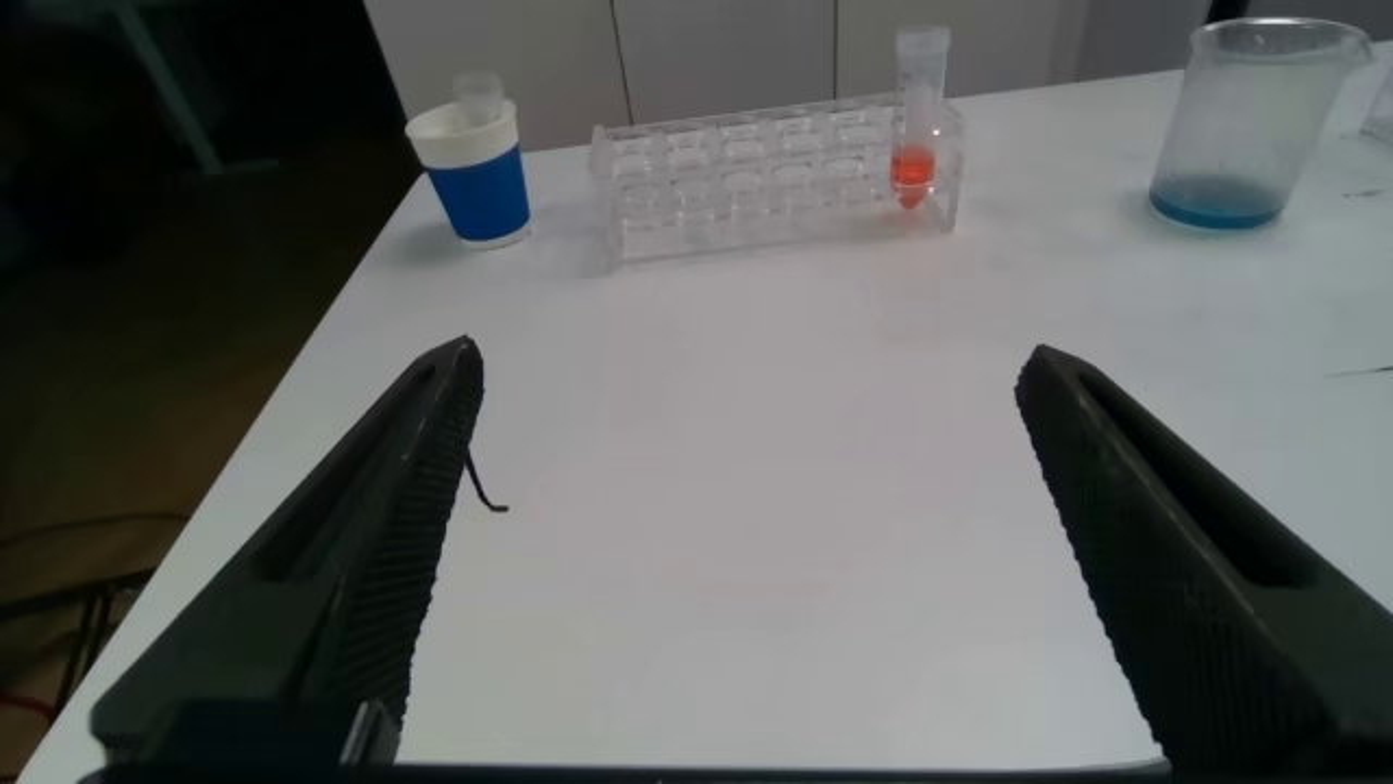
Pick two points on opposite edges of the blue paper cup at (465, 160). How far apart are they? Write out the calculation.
Physical size ~ 10.0 cm
Opposite edges: (459, 110), (477, 246)
Size in pixels = sqrt((477 - 459)**2 + (246 - 110)**2) = 137 px
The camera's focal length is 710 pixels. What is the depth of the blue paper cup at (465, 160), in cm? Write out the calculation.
Distance = focal length * physical size / size in pixels = 710 * 10.0 / 137 = 51.8 cm
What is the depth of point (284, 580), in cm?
7.5
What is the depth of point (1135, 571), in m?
0.088
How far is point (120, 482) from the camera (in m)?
1.599
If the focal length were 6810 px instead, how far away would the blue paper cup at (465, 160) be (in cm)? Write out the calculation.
Distance = focal length * physical size / size in pixels = 6810 * 10.0 / 137 = 497.1 cm
